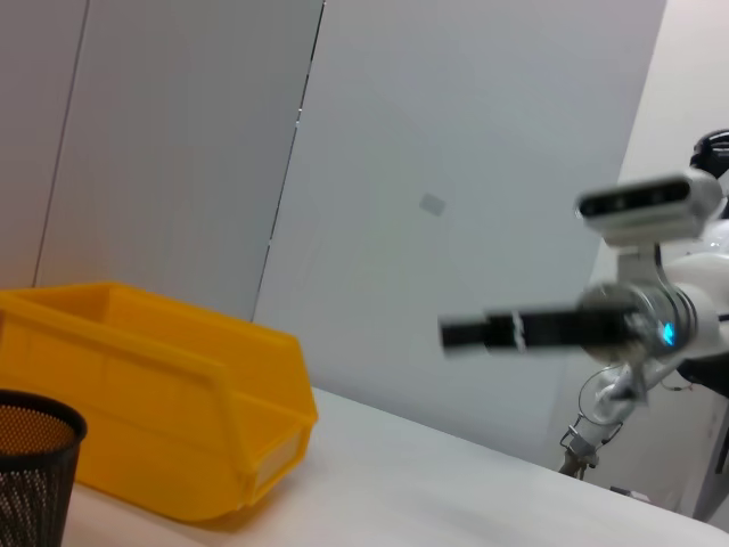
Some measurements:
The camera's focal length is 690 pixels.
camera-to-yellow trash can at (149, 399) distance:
46.2cm
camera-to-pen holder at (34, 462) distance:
30.6cm
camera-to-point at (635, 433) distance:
231.4cm
